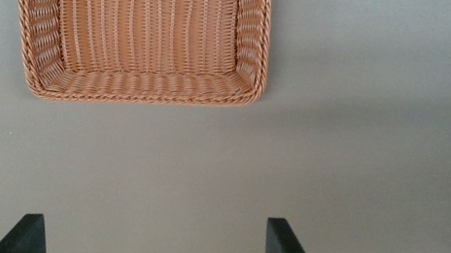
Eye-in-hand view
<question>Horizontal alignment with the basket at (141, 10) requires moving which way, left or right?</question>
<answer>left</answer>
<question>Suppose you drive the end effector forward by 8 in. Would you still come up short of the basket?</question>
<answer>yes</answer>
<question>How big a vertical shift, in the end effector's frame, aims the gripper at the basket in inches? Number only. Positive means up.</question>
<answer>6.2</answer>
